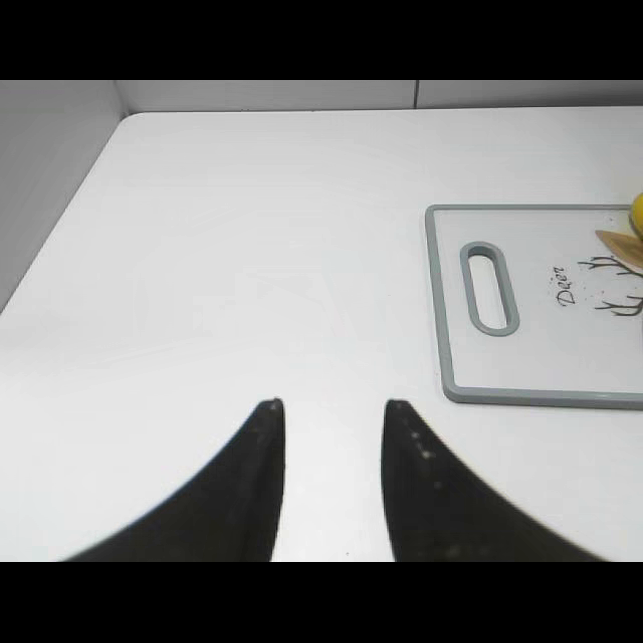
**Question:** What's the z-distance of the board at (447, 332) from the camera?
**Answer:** The depth is 15.9 inches.

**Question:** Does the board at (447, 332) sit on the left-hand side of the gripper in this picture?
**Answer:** No

